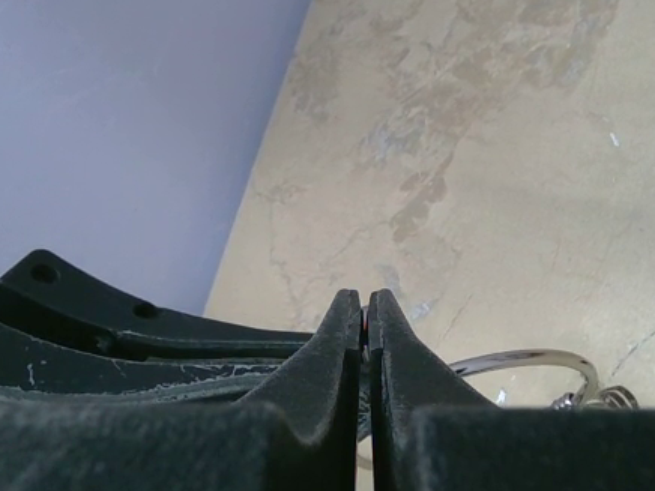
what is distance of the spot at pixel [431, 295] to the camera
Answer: 0.384m
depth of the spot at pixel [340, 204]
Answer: 0.499m
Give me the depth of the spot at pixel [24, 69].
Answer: 0.568m
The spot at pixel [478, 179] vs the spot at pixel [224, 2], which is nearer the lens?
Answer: the spot at pixel [478, 179]
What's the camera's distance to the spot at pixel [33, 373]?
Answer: 0.156m
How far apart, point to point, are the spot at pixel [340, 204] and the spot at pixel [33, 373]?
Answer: 0.360m
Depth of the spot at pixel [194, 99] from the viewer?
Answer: 0.648m
